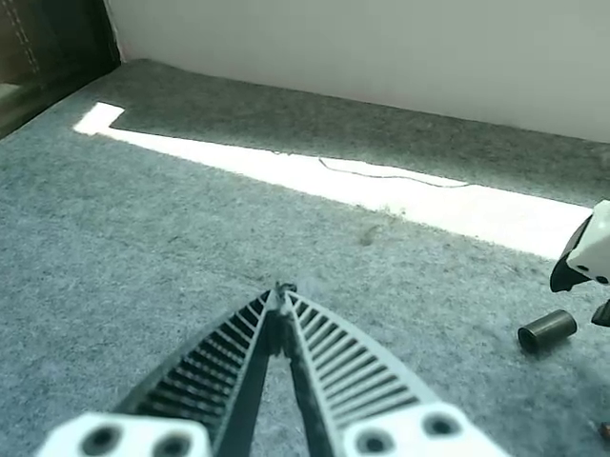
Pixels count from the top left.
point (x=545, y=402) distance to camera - 26.3cm
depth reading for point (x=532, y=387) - 27.0cm
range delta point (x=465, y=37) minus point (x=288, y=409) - 18.0cm
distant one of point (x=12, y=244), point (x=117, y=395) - point (x=12, y=244)
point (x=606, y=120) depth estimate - 44.4cm
